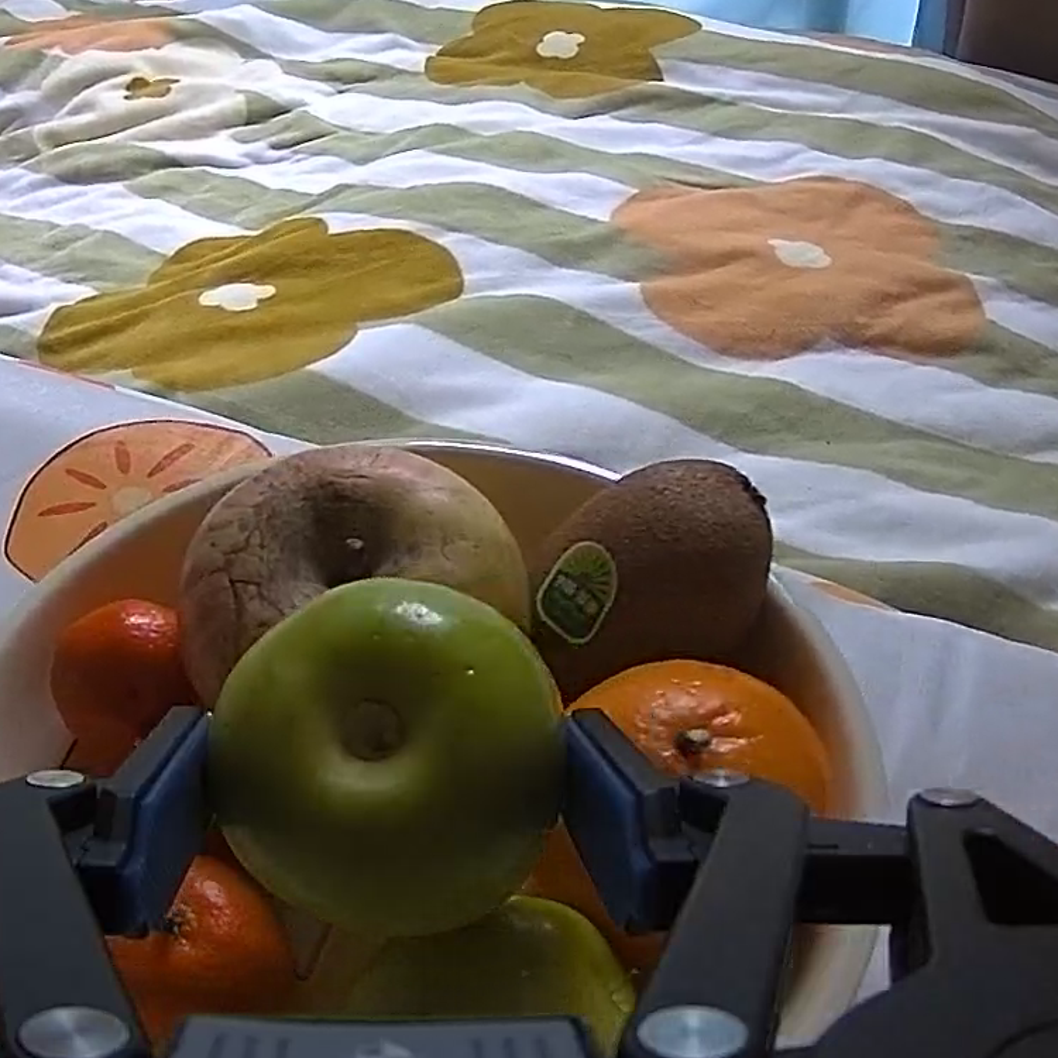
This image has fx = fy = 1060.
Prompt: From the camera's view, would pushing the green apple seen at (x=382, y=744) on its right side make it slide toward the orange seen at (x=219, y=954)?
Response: Yes

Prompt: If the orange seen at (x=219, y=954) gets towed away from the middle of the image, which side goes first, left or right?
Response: Left

